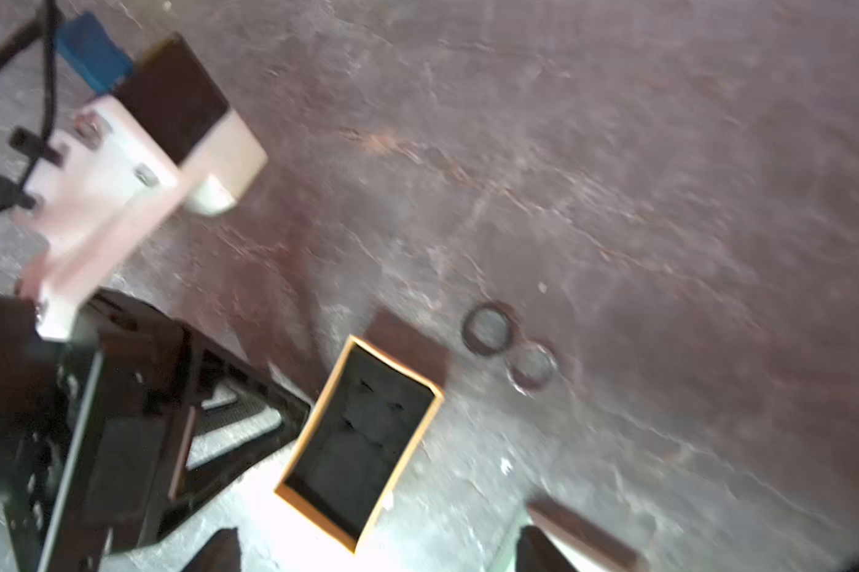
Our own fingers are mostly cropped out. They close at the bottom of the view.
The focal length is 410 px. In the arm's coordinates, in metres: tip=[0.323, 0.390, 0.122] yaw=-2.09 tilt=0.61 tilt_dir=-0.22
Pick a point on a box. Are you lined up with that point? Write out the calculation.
Box: pixel (376, 406)
Going straight down, the gripper lands at: (417, 460)
Error right in the picture ≈ -0.019 m
Error up in the picture ≈ 0.025 m
Picture right, in the arm's axes = (cos(yaw), sin(yaw)) = (cos(-2.09), sin(-2.09)) = (-0.496, -0.868)
Picture up, in the arm's axes = (-sin(yaw), cos(yaw)) = (0.868, -0.496)
Move = error right × picture right + error up × picture up = -0.019 × (-0.496, -0.868) + 0.025 × (0.868, -0.496) = (0.031, 0.004) m
New position = tip + move = (0.323, 0.390) + (0.031, 0.004) = (0.354, 0.394) m
Length of the move = √(0.031² + 0.004²) = 0.031 m
Lined up (within 0.02 m)? 0.031 ≥ 0.02, so no
